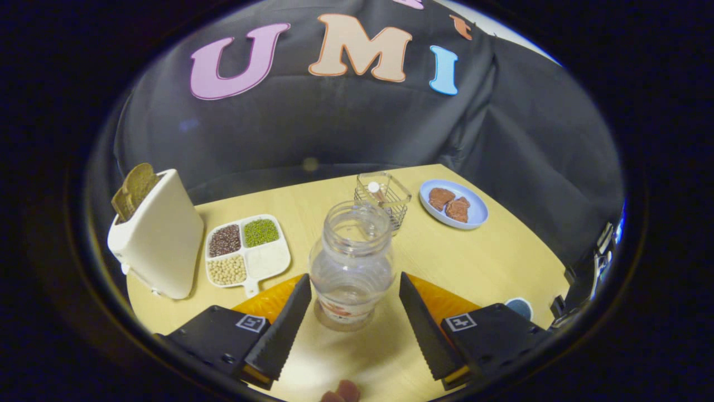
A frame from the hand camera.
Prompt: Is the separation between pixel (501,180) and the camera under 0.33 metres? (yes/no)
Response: no

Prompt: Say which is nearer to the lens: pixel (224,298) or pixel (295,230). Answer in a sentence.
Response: Between pixel (224,298) and pixel (295,230), the one closer to the camera is pixel (224,298).

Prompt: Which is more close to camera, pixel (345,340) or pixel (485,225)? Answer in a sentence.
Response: Comparing pixel (345,340) and pixel (485,225), the smaller distance from the camera belongs to pixel (345,340).

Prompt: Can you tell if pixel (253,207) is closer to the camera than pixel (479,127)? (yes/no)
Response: yes

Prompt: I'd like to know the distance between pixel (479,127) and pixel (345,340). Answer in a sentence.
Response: The vector from pixel (479,127) to pixel (345,340) has a length of 1.138 metres.

